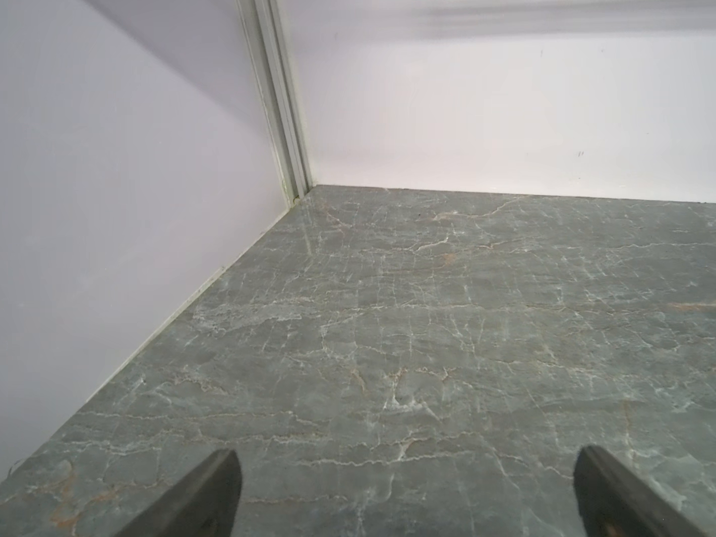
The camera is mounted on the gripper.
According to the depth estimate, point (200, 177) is 40.1 cm from the camera.
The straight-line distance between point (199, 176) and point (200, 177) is 0.2 cm.
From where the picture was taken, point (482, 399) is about 20.6 cm away.
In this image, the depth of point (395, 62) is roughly 43.3 cm.
